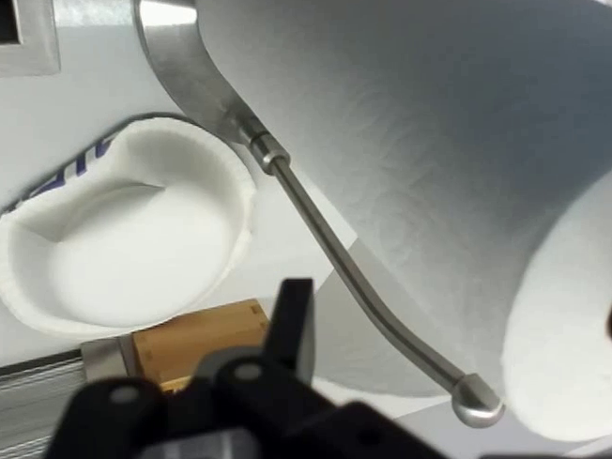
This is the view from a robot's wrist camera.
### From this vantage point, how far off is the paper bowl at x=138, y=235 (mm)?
398 millimeters

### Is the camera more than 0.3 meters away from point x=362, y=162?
no

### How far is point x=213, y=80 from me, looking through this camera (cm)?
39.2 centimeters

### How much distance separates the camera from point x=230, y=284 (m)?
0.484 meters

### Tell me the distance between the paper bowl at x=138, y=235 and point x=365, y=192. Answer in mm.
220 millimeters

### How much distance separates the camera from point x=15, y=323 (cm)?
43.6 centimeters

